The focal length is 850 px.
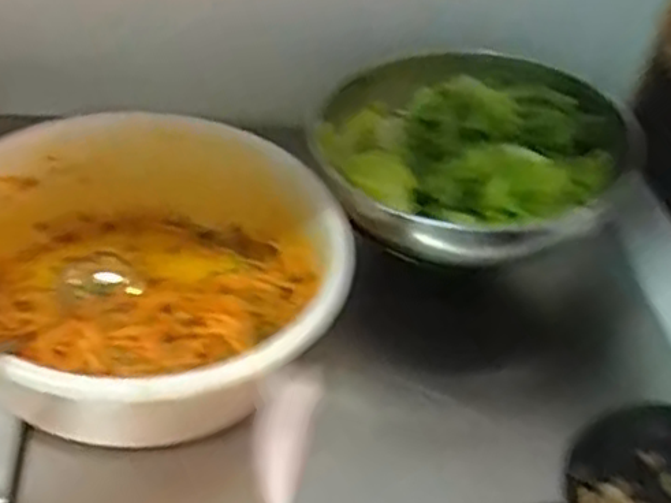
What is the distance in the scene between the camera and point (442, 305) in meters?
1.01

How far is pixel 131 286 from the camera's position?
2.615ft

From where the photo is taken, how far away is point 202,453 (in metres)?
0.72

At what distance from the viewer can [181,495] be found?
717 millimetres

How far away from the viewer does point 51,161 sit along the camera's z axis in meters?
0.82

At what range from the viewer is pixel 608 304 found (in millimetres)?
976

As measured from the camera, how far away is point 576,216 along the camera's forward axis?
749mm

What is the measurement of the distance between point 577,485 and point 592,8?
1.752 ft

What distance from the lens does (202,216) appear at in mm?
952

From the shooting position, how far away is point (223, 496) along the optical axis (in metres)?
0.71

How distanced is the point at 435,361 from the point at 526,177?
0.31 meters

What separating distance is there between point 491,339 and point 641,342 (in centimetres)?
16.3

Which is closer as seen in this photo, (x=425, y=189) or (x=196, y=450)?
(x=196, y=450)

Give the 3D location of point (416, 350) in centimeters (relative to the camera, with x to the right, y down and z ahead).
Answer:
(9.5, 11.7, 101.2)

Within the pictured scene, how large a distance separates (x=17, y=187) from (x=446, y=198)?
1.359ft

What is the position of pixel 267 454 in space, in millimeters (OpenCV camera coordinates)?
(-30, 90, 377)

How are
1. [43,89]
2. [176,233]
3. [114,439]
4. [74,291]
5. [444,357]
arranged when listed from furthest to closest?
[43,89] → [444,357] → [176,233] → [74,291] → [114,439]

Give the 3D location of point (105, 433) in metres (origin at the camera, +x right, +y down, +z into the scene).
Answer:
(-0.185, 0.147, 0.681)

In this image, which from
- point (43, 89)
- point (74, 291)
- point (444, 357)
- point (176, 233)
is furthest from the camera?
point (43, 89)

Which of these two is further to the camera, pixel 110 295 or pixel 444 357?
pixel 444 357

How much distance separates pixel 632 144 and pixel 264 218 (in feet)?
1.30

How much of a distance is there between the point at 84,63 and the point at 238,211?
14.22 inches

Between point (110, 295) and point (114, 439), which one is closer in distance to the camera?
point (114, 439)
